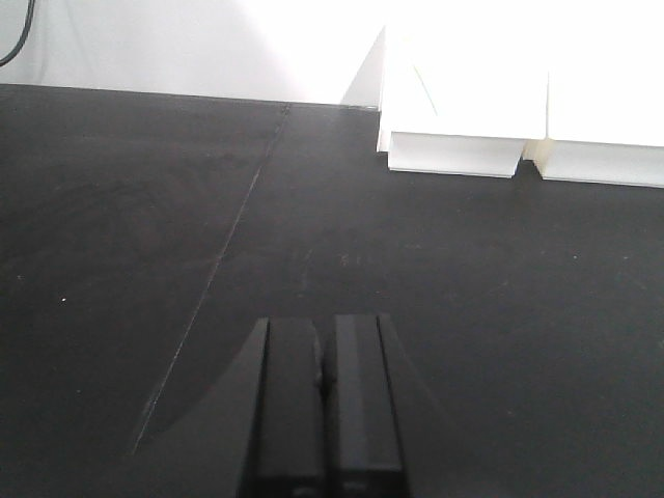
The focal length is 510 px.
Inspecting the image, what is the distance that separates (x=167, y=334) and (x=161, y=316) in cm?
1.9

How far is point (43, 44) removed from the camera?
71.9cm

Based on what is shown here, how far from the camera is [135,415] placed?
0.279 meters

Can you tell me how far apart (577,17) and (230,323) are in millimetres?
576

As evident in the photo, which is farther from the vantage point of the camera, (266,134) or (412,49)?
(266,134)

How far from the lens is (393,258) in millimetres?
412

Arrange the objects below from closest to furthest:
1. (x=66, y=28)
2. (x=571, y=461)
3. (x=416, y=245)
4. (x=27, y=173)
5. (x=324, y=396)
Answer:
(x=324, y=396), (x=571, y=461), (x=416, y=245), (x=27, y=173), (x=66, y=28)

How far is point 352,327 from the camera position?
107mm

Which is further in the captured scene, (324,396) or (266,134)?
(266,134)

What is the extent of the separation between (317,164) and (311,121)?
4.67 inches

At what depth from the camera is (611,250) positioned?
43.2cm

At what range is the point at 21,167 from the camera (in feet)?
1.714

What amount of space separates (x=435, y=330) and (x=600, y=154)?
11.25 inches

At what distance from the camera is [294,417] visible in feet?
0.273

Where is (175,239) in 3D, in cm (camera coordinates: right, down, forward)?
(-12.4, 1.2, 42.5)

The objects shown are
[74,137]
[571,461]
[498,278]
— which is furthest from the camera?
[74,137]

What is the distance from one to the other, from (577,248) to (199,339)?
1.031ft

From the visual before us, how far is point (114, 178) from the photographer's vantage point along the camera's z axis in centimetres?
51.0

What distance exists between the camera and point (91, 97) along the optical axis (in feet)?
2.283

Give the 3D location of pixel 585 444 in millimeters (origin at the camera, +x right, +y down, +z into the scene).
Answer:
(139, 118, 276)

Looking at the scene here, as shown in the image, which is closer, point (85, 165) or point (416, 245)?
point (416, 245)

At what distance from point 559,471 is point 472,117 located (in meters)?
0.332

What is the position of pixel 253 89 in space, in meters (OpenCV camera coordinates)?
(-0.101, -0.193, 0.731)
